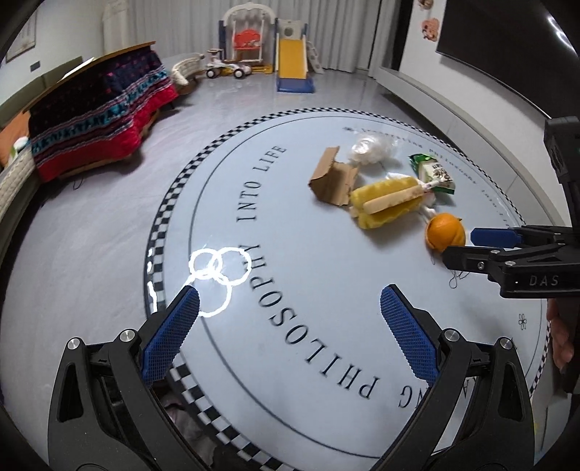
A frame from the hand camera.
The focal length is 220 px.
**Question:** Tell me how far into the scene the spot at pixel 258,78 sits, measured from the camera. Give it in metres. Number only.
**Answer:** 2.198

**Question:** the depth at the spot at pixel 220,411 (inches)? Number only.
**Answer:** 5.5

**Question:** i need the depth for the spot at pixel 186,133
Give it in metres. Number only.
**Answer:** 1.244

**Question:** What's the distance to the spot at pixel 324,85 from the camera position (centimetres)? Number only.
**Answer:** 214.7

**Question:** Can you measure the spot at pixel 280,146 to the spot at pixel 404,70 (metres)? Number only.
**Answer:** 2.537

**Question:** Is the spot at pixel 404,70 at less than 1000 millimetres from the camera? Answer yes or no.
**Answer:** No.

